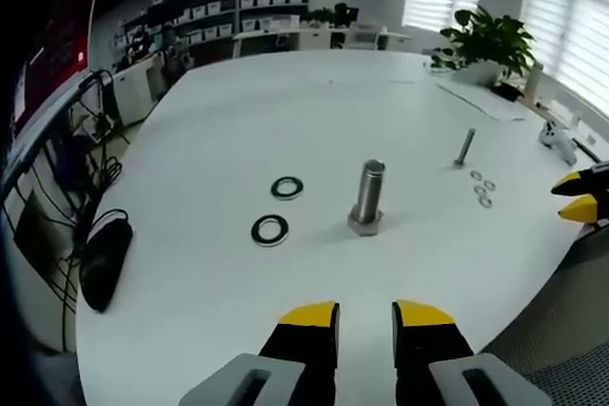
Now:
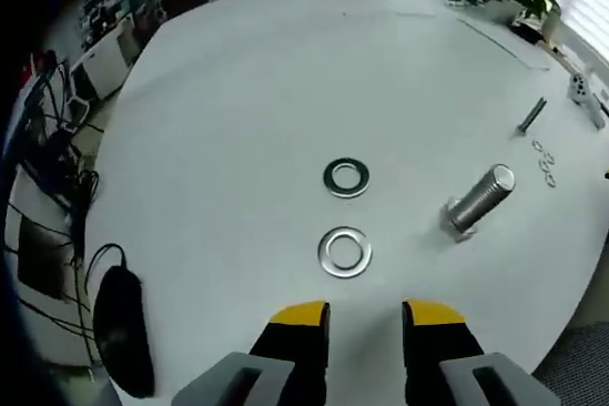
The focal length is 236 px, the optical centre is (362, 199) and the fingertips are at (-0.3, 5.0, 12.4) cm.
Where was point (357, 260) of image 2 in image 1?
[277, 236]
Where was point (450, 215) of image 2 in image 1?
[353, 214]
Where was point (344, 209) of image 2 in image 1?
[278, 206]
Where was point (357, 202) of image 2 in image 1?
[289, 203]
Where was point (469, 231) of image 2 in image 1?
[373, 227]
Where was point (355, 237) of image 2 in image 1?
[279, 223]
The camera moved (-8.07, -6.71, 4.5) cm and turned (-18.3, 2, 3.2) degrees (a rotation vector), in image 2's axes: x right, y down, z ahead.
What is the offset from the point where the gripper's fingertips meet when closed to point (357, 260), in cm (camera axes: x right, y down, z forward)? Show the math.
Same point in image 1: (277, 236)
Lens distortion: small
Without the rotation = (277, 236) rotated by (18.3, -2, -3.2) degrees = (268, 165)
Shift in y = 165 − 260 = -95 px
Pixels from centre = 165 − 199 = -34 px
Depth = (focal length × move down − pixels from centre × move ahead) ÷ shift = (236 × (-6.71) − (-34) × 4.5) ÷ (-95) = (-1583.56 − (-153)) ÷ (-95) = -1430.56 ÷ (-95) = 15.1 cm
Right of the camera = (x − centre x) × depth ÷ focal length = (357 − 362) × 15.1 ÷ 236 = -0.3 cm
Down from the camera = (y − centre y) × depth ÷ focal length = (260 − 199) × 15.1 ÷ 236 = 3.9 cm
Offset = (right, down, depth) − fingertips = (-0.3, 3.9, 15.1) − (-0.3, 5.0, 12.4) = (0.0, -1.1, 2.7) cm
Would the fingertips close on that exact spot? no
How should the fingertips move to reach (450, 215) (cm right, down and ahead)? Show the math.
Same point in image 1: (353, 214)
Lens distortion: small
Without the rotation = (353, 214) rotated by (18.3, -2, -3.2) degrees = (343, 138)
Shift in x = 343 − 450 = -107 px
Pixels from centre = 343 − 362 = -19 px
Depth = (focal length × move right − pixels from centre × move ahead) ÷ shift = (236 × (-8.07) − (-19) × 4.5) ÷ (-107) = (-1904.52 − (-85.5)) ÷ (-107) = -1819.02 ÷ (-107) = 17.0 cm
Right of the camera ≈ 6.7 cm
Down from the camera ≈ 1.3 cm
Offset = (right, down, depth) − fingertips = (6.7, 1.3, 17.0) − (-0.3, 5.0, 12.4) = (7.0, -3.7, 4.6) cm
Would the fingertips close on that exact spot? no
